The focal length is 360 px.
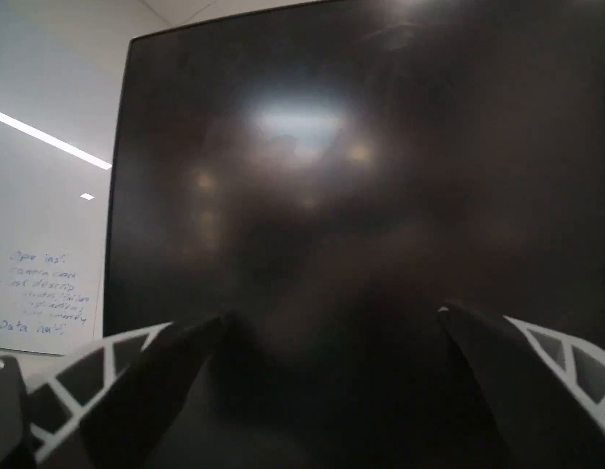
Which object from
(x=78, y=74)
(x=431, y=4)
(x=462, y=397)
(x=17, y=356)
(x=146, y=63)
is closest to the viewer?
(x=462, y=397)

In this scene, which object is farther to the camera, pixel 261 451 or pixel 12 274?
pixel 12 274

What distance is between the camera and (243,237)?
136 millimetres

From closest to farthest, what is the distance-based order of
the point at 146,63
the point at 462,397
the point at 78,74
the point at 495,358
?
the point at 495,358, the point at 462,397, the point at 146,63, the point at 78,74

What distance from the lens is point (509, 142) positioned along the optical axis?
11.7cm

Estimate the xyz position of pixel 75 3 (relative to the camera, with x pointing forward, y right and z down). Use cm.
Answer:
(145.2, -107.3, -105.6)

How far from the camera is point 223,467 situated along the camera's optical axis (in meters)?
0.121

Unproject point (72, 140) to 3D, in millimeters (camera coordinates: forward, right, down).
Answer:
(1382, -936, -375)

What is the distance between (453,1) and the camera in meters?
0.130

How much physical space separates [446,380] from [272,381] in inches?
2.31

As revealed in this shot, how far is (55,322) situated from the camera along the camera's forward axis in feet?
3.872

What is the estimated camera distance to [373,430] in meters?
0.113

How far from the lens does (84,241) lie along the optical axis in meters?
1.351

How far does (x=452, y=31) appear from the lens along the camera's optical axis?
0.128 m

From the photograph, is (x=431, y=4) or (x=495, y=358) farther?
(x=431, y=4)

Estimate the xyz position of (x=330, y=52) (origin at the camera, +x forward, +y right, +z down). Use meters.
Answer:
(0.141, 0.011, -0.076)

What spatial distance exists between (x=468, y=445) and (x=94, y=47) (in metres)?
1.984

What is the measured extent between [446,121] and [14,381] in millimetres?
142

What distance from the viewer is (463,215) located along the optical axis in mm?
117

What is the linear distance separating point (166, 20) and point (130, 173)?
2294 millimetres

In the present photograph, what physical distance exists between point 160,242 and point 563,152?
0.157 meters

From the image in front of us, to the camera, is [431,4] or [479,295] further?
[431,4]

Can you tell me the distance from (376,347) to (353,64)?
4.30 inches
